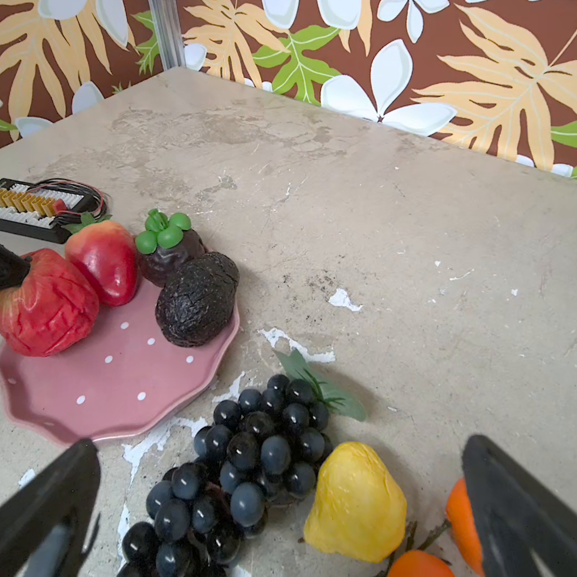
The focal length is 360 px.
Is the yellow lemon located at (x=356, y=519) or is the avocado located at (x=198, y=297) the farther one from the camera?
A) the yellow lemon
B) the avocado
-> B) the avocado
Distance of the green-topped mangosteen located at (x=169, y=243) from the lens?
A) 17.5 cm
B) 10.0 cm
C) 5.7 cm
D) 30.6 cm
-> D) 30.6 cm
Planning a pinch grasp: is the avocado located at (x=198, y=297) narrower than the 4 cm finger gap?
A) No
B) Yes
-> A) No
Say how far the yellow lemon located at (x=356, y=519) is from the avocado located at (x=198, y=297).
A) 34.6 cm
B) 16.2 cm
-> B) 16.2 cm
